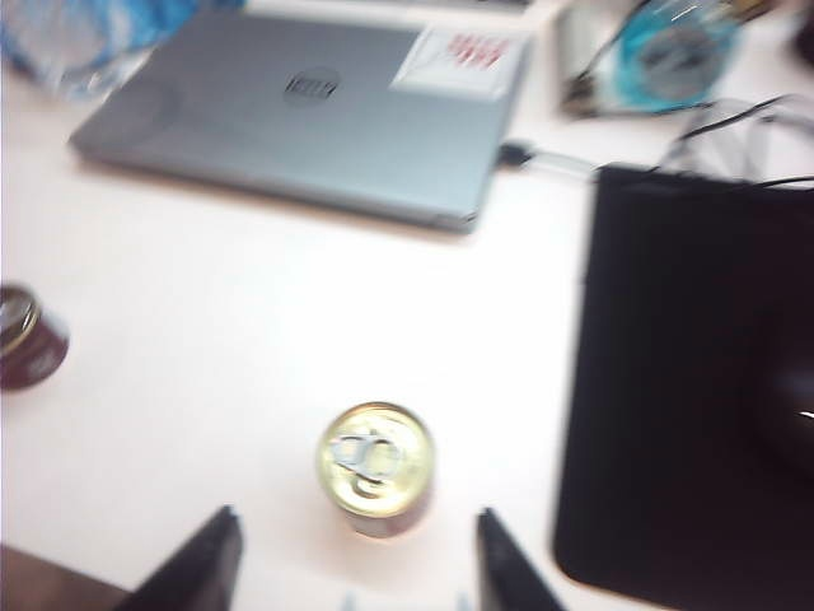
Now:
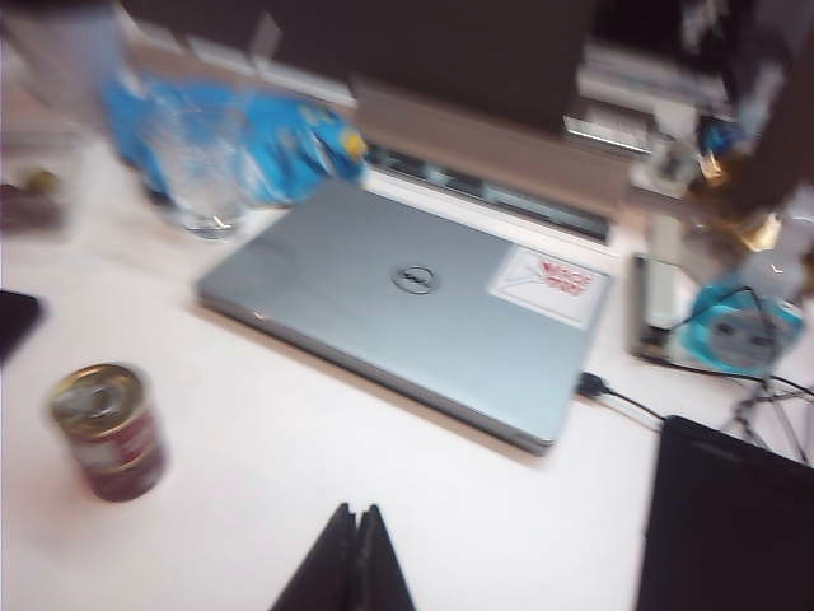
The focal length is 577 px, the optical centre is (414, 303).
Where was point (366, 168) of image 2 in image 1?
out of view
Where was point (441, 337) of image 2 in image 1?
[347, 138]
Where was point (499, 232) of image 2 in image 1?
[406, 20]
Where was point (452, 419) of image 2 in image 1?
[371, 219]
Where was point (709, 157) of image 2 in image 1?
out of view
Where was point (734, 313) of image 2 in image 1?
[660, 35]
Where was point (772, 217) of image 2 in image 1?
out of view
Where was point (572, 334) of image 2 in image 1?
[490, 106]
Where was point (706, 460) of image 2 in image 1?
[643, 199]
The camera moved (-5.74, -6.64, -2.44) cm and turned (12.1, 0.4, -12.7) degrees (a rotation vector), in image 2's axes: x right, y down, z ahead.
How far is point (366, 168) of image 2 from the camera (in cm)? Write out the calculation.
In image 1: out of view, so can't triangulate
Depth ≈ 67.5 cm
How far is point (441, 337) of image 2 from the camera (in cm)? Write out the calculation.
In image 1: (347, 138)
Lens distortion: small
Corrected for the turn = (347, 138) rotated by (-12.1, -0.4, 12.7) degrees = (369, 253)
Shift in y = 253 - 337 = -84 px
Pixels from centre = 253 - 303 = -50 px
Depth = (focal length · move down - pixels from centre · move ahead) / shift = (577 · (-6.64) - (-50) · (-2.44)) / (-84) = (-3831.28 - 122) / (-84) = -3953.28 / (-84) = 47.1 cm
